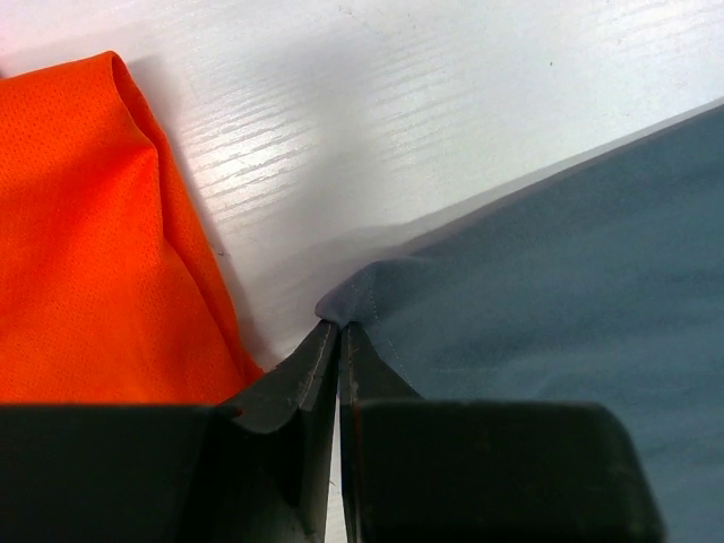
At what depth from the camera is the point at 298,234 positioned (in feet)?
0.51

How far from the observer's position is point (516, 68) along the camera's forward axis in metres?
0.14

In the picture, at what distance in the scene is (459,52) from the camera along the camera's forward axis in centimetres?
14.1

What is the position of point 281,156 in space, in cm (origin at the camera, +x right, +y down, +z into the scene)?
(-2.6, -4.1, 14.8)

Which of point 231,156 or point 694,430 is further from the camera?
point 694,430

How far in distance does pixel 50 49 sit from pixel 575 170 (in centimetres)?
17.5

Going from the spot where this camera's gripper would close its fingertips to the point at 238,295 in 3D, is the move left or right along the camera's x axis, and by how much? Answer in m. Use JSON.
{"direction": "left", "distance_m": 0.038}

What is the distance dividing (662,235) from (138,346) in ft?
0.60

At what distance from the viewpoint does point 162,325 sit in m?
0.14

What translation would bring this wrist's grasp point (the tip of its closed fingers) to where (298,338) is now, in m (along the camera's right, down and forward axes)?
(-0.017, 0.006, 0.020)

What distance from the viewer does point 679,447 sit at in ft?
0.62

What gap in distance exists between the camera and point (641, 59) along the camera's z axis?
14.5cm

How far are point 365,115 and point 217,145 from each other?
5.0 centimetres

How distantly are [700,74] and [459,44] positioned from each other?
0.273 feet

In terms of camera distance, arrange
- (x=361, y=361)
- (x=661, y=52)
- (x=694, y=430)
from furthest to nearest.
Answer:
(x=694, y=430), (x=661, y=52), (x=361, y=361)

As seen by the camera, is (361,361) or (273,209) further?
(273,209)

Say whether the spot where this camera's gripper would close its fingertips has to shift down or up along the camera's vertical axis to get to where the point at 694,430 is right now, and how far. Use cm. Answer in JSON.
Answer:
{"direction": "down", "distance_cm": 4.8}

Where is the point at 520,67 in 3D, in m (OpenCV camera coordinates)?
(0.054, -0.069, 0.143)

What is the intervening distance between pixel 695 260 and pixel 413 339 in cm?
10.9

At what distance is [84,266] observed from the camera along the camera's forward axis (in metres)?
0.14

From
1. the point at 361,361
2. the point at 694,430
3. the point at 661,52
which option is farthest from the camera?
the point at 694,430

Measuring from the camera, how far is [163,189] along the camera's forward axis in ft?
0.45

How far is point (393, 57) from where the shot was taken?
141 millimetres

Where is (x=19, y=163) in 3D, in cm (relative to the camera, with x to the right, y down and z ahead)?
(-9.1, -3.1, 11.8)

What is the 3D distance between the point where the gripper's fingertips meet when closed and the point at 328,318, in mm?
15

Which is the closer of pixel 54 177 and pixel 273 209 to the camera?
pixel 54 177

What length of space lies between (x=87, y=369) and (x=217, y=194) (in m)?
0.07
